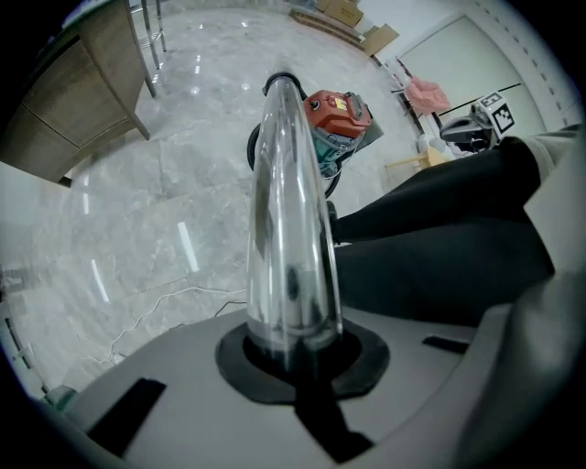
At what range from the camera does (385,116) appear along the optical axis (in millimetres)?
1333

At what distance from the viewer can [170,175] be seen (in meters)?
0.54

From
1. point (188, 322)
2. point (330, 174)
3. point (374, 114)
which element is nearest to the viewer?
point (188, 322)

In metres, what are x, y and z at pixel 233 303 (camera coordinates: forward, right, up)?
(0.648, -0.323, -0.370)

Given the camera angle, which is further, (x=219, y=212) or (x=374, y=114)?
(x=374, y=114)

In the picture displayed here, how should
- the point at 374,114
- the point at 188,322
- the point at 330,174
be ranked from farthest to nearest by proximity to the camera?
the point at 374,114 → the point at 330,174 → the point at 188,322

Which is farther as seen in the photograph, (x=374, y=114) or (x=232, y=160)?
(x=374, y=114)

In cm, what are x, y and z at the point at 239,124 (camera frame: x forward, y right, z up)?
(67.6, -33.9, 65.9)

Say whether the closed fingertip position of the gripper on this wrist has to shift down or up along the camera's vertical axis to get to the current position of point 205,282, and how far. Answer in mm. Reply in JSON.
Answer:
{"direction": "down", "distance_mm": 194}

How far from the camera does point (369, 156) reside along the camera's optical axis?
109.9 cm

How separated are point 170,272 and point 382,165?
1.83 m

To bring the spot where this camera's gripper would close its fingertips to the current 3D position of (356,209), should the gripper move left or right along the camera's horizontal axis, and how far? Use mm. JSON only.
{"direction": "right", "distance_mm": 452}

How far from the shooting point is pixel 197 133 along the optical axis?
1.917 ft

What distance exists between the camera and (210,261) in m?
0.62

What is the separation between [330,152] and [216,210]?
24.24 inches

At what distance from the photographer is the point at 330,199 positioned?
89.8cm

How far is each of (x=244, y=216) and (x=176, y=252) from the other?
0.39 m

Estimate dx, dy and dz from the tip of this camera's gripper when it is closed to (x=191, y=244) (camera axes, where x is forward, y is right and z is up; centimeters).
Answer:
(47.5, -51.4, 0.0)

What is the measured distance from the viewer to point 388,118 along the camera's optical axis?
1.37 metres

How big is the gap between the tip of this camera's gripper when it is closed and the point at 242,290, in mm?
676

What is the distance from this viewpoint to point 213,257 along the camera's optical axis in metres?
0.62

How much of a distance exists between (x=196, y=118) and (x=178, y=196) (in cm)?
49.7

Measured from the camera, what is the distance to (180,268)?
557 mm

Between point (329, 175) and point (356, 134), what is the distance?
35.1 cm

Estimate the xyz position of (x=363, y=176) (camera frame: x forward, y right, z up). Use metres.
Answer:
(1.043, 0.560, 0.474)

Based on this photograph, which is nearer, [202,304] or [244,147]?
[202,304]

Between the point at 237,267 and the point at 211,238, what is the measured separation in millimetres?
195
